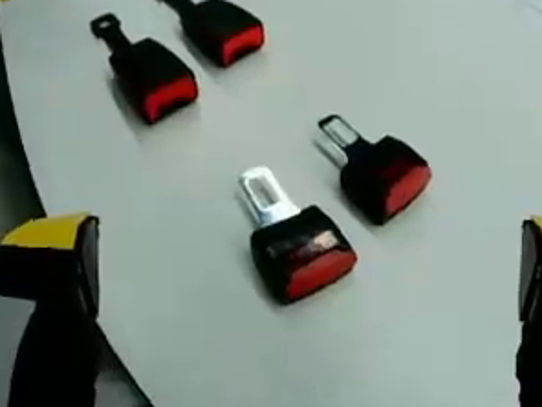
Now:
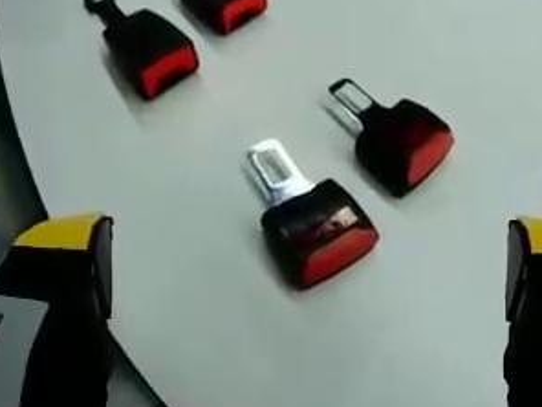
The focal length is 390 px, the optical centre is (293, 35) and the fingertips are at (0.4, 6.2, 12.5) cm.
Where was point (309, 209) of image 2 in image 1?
[295, 232]
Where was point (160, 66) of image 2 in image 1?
[162, 94]
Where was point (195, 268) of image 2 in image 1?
[187, 282]
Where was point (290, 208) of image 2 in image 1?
[277, 229]
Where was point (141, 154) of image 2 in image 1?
[142, 175]
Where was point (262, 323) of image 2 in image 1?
[247, 334]
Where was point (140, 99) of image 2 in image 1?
[142, 123]
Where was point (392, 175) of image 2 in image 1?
[373, 204]
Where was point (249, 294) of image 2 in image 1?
[236, 307]
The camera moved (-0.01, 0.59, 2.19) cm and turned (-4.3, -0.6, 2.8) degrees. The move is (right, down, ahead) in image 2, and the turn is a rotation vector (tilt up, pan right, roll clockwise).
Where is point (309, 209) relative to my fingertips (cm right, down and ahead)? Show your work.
In image 1: (295, 232)
Lens distortion: too large to triangulate
Estimated depth ≈ 19.2 cm
Right of the camera ≈ 0.9 cm
Down from the camera ≈ 9.2 cm
Offset = (right, down, depth) − fingertips = (0.9, 9.2, 19.2) − (0.4, 6.2, 12.5) = (0.5, 3.0, 6.7) cm
Is that point where the fingertips would close? no
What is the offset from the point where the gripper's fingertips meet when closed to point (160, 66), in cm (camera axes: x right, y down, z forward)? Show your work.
In image 1: (162, 94)
Lens distortion: small
Without the rotation = (162, 94) rotated by (4.3, 0.6, -2.8) degrees = (170, 70)
Disparity in x = 170 − 160 = 10 px
Pixels from centre = 170 − 293 = -123 px
Depth = (focal length × move right − pixels from centre × move ahead) ÷ disparity = (390 × (-0.01) − (-123) × 2.19) ÷ 10 = (-3.9 − (-269.37)) ÷ 10 = 265.47 ÷ 10 = 26.5 cm
Right of the camera ≈ -9.5 cm
Down from the camera ≈ 2.2 cm
Offset = (right, down, depth) − fingertips = (-9.5, 2.2, 26.5) − (0.4, 6.2, 12.5) = (-9.9, -4.0, 14.0) cm
Is that point where the fingertips would close? no
